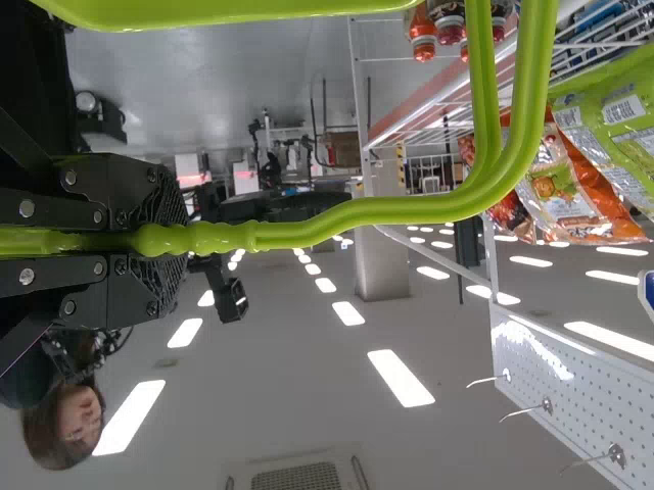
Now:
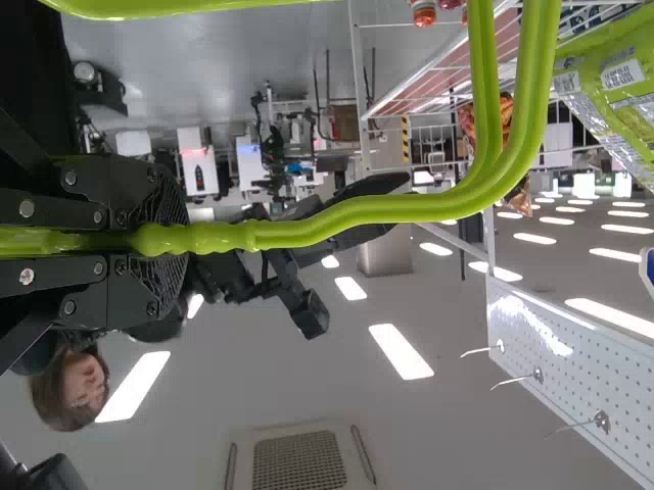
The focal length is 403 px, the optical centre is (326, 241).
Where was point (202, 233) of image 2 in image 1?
moved
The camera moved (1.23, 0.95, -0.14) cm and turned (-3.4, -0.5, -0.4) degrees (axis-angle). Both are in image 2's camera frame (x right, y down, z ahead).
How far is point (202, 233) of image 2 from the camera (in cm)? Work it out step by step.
Match in image 1: it moved, so can't triangulate
Depth ≈ 14.9 cm
